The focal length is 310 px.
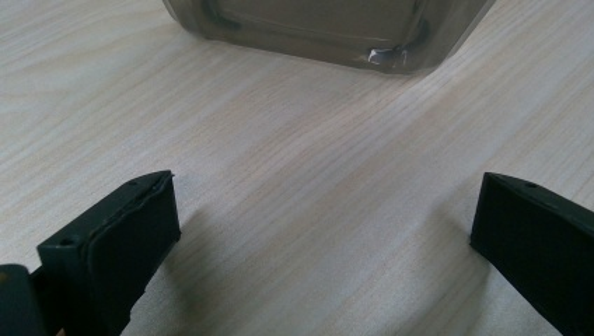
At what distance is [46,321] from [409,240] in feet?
0.31

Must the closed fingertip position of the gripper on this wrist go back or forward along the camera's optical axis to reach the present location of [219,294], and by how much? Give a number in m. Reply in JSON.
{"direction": "back", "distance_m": 0.020}

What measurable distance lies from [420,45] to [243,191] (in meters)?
0.10

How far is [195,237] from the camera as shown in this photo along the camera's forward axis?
10.1cm

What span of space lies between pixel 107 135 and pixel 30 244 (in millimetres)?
44

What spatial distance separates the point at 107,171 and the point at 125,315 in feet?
0.21

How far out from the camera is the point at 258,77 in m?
0.13

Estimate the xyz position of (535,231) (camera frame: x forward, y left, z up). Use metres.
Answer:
(0.070, -0.055, -0.015)

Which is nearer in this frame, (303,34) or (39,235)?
(39,235)

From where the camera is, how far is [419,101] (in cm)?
12.5

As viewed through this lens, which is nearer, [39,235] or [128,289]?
[128,289]

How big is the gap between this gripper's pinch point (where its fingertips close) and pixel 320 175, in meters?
0.006

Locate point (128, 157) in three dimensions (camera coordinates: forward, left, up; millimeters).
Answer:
(112, 63, 4)

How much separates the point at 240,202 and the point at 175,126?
41 millimetres

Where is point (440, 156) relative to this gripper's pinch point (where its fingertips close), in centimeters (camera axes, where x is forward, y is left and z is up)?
(0.2, -4.5, 1.2)

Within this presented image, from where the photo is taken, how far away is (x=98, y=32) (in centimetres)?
13.9

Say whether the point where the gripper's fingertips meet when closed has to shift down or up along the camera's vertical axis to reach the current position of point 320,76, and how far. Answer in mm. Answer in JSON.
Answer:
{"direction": "up", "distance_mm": 47}

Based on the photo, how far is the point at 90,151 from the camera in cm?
11.3

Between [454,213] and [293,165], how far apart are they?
2.33 inches

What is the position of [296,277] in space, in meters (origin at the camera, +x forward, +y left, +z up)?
(0.096, 0.000, -0.034)

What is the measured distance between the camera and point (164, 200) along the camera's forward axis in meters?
0.08

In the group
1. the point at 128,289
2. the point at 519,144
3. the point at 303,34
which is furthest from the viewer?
the point at 303,34

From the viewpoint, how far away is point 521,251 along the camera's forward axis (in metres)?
0.07

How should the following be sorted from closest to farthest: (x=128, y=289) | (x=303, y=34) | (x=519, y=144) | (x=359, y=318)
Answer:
1. (x=128, y=289)
2. (x=359, y=318)
3. (x=519, y=144)
4. (x=303, y=34)

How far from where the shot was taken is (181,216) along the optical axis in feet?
0.34

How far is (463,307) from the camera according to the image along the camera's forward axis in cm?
9.4

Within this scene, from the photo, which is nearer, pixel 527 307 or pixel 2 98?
pixel 527 307
